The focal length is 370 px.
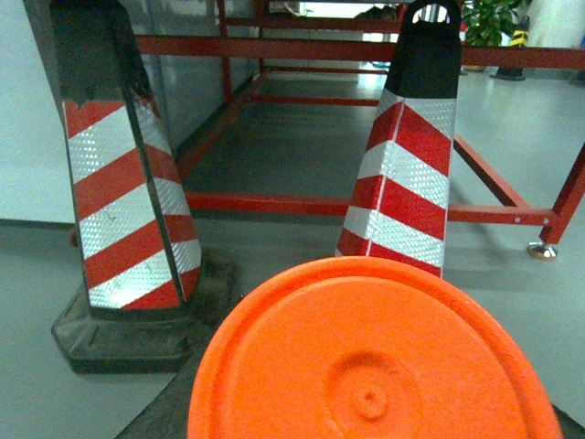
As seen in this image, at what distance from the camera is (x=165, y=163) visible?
69.2 cm

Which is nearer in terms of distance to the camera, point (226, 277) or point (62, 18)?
point (62, 18)

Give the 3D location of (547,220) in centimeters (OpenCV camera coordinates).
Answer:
(71.0, -1.9, 104.0)

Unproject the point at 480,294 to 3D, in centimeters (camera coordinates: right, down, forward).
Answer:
(47.6, 17.8, 95.8)

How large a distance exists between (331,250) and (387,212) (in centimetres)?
44.4

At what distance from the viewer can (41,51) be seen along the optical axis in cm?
77.8

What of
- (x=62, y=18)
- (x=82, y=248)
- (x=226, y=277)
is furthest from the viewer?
(x=226, y=277)

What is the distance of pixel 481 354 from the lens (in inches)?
2.80

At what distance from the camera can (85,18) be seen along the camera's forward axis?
0.528 m

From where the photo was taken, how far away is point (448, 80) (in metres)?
0.601

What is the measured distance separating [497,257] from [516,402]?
118.0 cm

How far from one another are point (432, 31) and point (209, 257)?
0.700m

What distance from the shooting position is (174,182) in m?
0.727

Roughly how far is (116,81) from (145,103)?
67 millimetres

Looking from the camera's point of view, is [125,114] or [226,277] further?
[226,277]

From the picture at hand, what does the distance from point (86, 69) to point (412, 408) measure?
64.9cm

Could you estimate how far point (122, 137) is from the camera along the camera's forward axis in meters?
0.594

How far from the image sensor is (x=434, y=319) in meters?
0.074

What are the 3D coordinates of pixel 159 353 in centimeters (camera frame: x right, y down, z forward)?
(-26.9, 24.4, 70.6)

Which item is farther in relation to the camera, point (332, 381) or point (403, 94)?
point (403, 94)

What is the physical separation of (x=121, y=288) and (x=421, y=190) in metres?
0.601

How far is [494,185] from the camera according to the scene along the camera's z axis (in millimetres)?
1230

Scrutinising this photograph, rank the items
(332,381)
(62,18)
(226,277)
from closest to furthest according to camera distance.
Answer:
(332,381) < (62,18) < (226,277)
